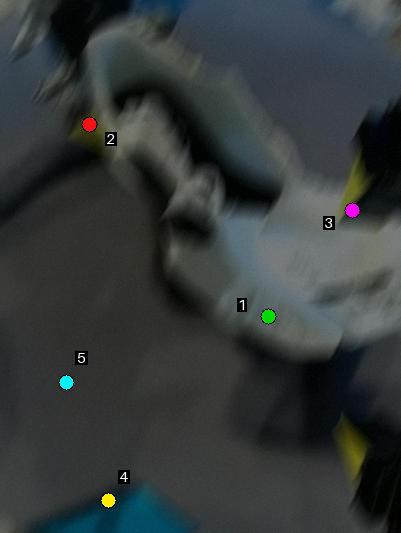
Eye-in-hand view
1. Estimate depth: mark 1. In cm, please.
Approximately 15.1 cm
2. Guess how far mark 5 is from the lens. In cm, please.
Approximately 22.0 cm
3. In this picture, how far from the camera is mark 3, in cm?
Approximately 9.0 cm
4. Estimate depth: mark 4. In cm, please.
Approximately 20.5 cm
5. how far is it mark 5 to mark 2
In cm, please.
Approximately 22.7 cm
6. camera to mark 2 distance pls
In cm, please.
Approximately 19.1 cm
